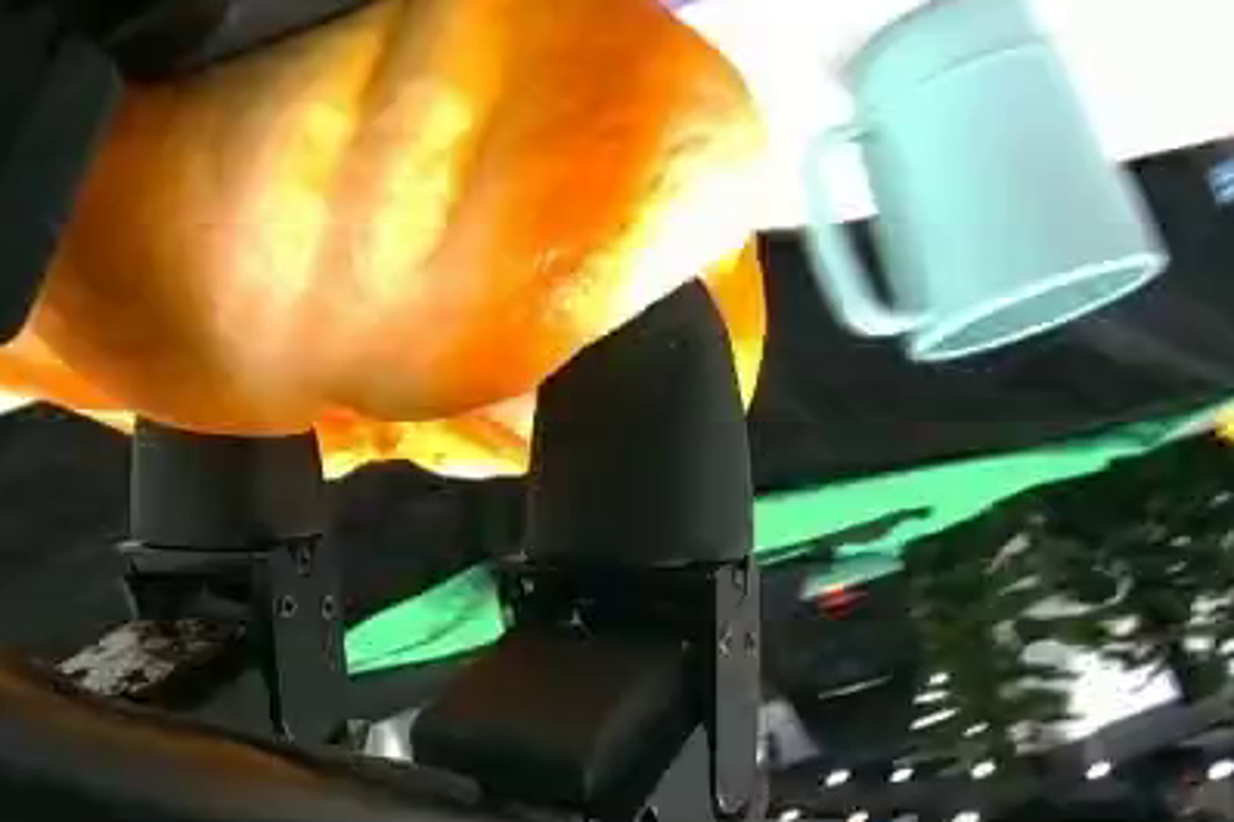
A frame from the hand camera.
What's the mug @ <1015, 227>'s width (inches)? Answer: 3.4 in or so.
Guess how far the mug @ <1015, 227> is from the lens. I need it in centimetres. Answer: 34.3 cm from the camera.
